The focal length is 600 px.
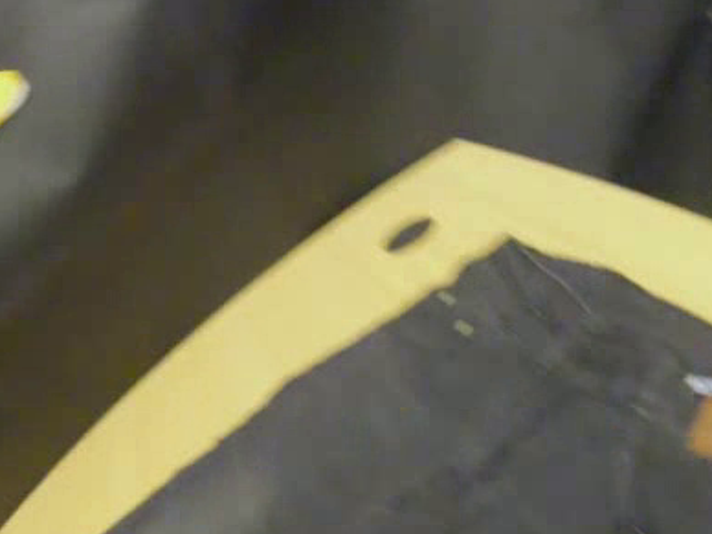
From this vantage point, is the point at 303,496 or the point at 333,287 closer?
the point at 303,496

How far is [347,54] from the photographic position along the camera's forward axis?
675 mm

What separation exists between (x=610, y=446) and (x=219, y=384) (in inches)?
16.33

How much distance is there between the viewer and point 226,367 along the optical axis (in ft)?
1.96

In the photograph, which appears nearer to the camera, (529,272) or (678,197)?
(529,272)

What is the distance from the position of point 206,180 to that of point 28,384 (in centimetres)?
35.4

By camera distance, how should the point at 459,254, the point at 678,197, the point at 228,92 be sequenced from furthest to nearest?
1. the point at 678,197
2. the point at 228,92
3. the point at 459,254

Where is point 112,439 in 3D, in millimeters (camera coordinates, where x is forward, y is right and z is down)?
(646, -305, 209)

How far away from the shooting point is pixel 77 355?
0.67 meters

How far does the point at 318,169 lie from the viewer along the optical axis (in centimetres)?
71.1

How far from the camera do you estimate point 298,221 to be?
71.9cm

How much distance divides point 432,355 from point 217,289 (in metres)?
0.38

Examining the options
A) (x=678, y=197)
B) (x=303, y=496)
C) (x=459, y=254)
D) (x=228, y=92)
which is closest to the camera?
(x=303, y=496)

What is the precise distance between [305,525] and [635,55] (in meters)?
0.79

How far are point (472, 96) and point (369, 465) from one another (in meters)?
0.56

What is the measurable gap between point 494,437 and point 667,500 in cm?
11.4

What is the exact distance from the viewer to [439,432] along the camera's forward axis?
34.6 centimetres

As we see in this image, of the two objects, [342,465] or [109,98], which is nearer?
[342,465]

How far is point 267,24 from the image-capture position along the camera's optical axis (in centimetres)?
63.0

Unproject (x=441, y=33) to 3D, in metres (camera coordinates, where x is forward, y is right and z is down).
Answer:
(0.694, 0.084, -0.340)

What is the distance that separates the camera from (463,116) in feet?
2.41

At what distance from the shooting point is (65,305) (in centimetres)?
64.4

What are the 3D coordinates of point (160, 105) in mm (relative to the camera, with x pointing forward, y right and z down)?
(620, -226, -213)
